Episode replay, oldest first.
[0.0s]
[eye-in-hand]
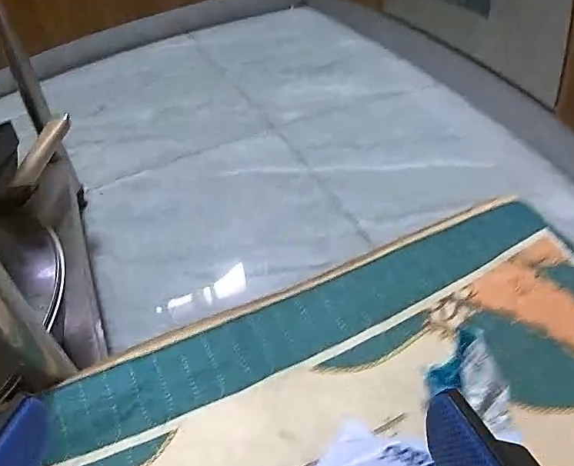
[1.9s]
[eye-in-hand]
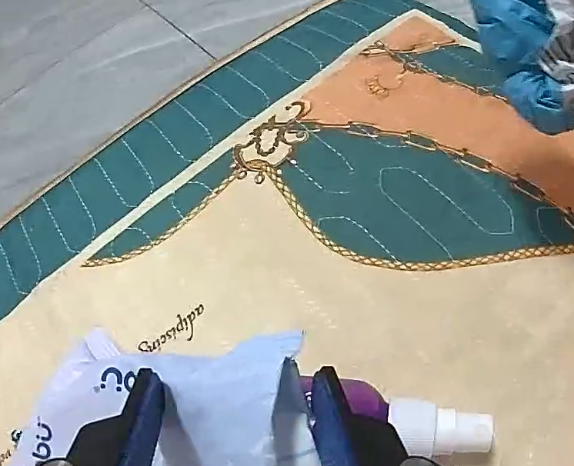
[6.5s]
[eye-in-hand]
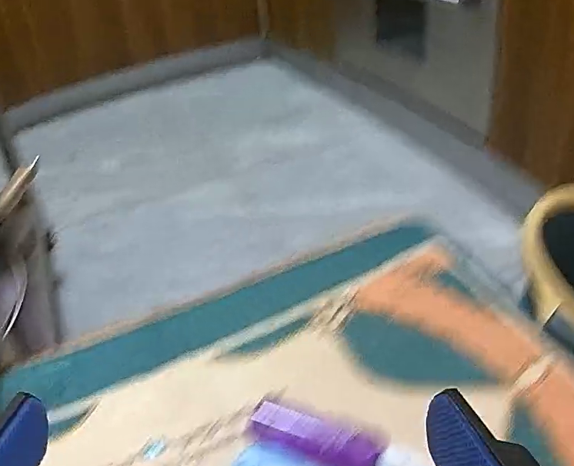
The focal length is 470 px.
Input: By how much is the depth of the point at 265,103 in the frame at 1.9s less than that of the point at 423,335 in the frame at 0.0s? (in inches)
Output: 2.8 inches
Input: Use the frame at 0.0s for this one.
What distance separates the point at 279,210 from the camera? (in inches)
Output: 30.8 inches
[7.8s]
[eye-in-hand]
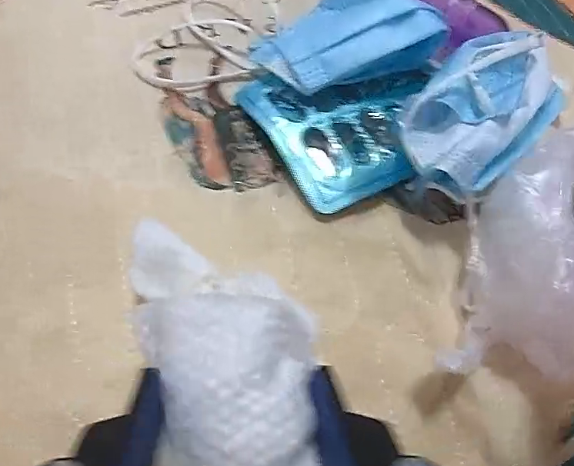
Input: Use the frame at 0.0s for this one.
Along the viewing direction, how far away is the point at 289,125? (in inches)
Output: 38.3 inches
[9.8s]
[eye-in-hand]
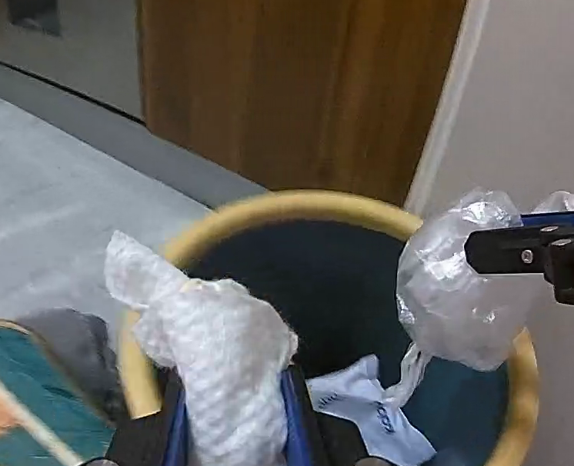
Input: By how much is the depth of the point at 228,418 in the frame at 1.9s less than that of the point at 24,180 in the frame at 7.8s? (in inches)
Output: 2.2 inches
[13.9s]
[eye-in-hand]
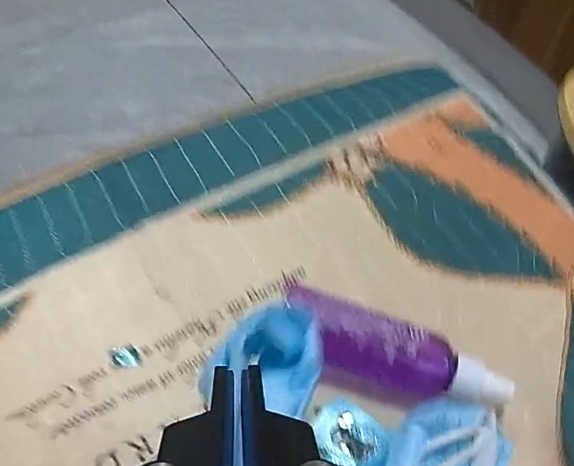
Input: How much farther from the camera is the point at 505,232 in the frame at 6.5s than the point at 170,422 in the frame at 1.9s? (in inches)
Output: 28.4 inches
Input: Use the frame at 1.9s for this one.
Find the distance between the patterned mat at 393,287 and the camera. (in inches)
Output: 7.4 inches
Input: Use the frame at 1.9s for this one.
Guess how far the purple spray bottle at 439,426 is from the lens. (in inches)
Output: 5.5 inches
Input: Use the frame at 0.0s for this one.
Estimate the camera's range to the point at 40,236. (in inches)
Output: 17.4 inches
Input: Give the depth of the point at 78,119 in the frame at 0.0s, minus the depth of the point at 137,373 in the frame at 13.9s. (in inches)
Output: 35.0 inches
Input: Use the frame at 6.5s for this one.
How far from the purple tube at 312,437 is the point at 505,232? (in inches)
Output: 27.6 inches
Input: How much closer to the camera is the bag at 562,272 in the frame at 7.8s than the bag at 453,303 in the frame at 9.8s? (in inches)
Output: 2.9 inches
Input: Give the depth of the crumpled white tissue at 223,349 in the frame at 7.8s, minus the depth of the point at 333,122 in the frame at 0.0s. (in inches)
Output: -33.8 inches
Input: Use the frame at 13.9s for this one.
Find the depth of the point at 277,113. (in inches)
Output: 12.5 inches
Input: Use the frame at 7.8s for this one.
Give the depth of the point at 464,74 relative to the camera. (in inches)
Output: 6.1 inches
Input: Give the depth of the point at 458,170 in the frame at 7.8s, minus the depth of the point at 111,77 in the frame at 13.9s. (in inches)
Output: -20.6 inches
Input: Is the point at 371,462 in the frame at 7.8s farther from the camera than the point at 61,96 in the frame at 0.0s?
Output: no
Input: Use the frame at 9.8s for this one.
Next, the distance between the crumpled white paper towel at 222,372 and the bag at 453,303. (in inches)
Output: 5.3 inches
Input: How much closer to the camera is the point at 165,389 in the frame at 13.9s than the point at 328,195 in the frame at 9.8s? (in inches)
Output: 6.2 inches
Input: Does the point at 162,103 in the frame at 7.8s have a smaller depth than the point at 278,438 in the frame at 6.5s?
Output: yes
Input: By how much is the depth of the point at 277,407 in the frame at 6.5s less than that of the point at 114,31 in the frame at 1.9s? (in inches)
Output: 18.1 inches
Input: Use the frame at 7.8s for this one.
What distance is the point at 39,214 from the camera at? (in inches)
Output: 6.4 inches
